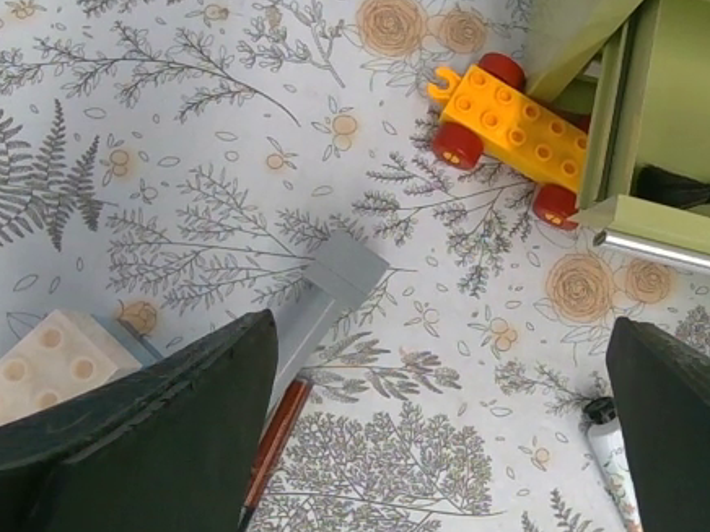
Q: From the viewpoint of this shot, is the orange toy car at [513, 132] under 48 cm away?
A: yes
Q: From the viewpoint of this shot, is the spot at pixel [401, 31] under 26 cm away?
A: no
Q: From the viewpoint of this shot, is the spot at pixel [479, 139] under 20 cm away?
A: no
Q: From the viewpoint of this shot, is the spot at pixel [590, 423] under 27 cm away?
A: no
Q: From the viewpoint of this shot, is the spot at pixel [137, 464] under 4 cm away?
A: no
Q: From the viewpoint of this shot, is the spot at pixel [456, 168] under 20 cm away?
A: no
